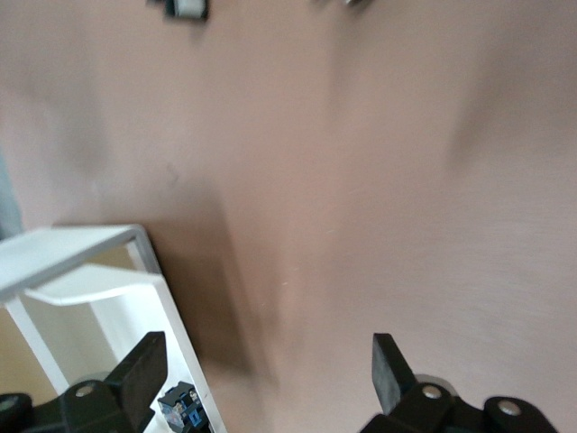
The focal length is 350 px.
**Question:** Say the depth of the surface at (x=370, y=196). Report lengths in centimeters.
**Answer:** Roughly 25.8 centimeters.

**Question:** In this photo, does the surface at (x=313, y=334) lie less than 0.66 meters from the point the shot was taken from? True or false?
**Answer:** True.

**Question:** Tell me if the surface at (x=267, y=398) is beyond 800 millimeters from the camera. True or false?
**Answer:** False.

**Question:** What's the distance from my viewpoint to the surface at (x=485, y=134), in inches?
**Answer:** It's 7.9 inches away.

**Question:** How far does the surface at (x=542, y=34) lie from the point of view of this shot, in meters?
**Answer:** The surface at (x=542, y=34) sits about 0.172 meters away.

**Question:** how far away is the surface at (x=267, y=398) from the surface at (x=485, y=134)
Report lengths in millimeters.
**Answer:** I'd say 392 millimeters.

